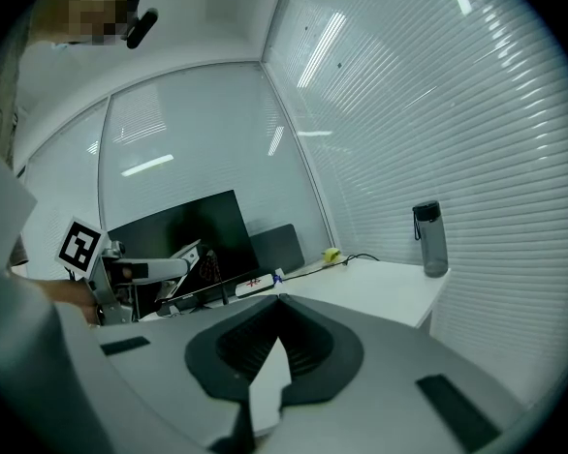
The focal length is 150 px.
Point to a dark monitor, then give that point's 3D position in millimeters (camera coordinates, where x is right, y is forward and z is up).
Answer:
[182, 232], at (-394, 501, -24)

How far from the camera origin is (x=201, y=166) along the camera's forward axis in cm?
67.4

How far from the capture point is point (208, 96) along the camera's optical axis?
69.9cm

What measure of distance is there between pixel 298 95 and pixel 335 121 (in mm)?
357

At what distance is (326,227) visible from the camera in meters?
0.86

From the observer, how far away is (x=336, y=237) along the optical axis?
847mm

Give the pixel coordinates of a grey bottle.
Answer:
(431,240)

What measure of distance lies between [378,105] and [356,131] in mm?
136

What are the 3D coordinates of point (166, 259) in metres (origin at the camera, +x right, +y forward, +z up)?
(-0.156, 0.160, -0.045)

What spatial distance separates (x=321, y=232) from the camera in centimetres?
85.3

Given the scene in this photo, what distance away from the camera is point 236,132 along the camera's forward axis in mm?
742

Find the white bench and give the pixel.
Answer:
[381,288]

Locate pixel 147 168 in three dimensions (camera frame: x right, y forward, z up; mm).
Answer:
(-734, 581, 313)

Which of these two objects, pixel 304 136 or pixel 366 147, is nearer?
pixel 366 147

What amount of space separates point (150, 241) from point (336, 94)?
981mm

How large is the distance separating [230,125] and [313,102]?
49.1 centimetres

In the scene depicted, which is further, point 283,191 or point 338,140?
point 283,191

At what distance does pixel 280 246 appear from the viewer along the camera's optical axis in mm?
722

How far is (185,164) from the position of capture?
0.65 m

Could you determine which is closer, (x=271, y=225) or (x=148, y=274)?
(x=148, y=274)
